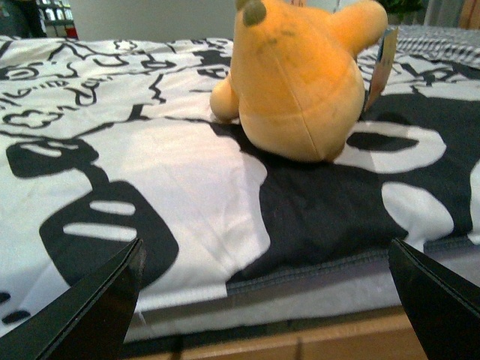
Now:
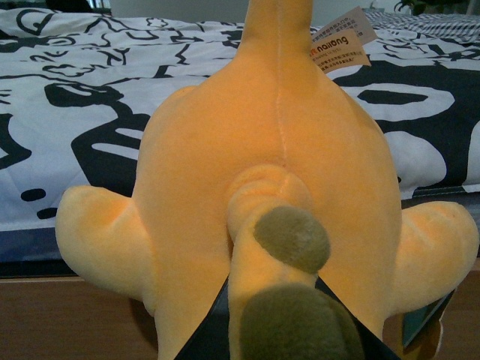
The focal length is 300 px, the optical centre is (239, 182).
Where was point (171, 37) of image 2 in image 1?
[142, 63]
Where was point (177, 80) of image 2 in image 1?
[156, 128]
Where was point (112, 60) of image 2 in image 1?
[81, 97]
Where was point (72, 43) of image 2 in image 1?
[35, 74]
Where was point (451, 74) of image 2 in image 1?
[433, 107]
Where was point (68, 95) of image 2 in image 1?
[35, 159]
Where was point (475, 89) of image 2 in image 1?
[461, 127]
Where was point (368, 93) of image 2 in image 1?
[357, 137]
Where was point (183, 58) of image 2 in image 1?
[158, 91]
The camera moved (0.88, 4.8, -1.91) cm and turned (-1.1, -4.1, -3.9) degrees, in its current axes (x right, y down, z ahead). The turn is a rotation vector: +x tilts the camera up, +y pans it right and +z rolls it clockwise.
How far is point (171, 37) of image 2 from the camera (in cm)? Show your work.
Match in image 1: (142, 63)
Lens distortion: small
Without the rotation = (142, 63) rotated by (1.1, 4.1, 3.9) degrees = (173, 53)
Shift in y = 53 - 37 = 16 px
Pixels from centre = 53 - 182 = -129 px
Depth = (focal length * move down - pixels from centre * move ahead) / shift = (300 * 4.8 - (-129) * (-1.91)) / 16 = (1440 - 246.39) / 16 = 1193.61 / 16 = 74.6 cm
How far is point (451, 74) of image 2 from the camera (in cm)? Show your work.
Match in image 1: (433, 107)
Lens distortion: small
Without the rotation = (433, 107) rotated by (1.1, 4.1, 3.9) degrees = (471, 112)
Shift in y = 112 - 74 = 38 px
Pixels from centre = 112 - 182 = -70 px
Depth = (focal length * move down - pixels from centre * move ahead) / shift = (300 * 4.8 - (-70) * (-1.91)) / 38 = (1440 - 133.7) / 38 = 1306.3 / 38 = 34.4 cm
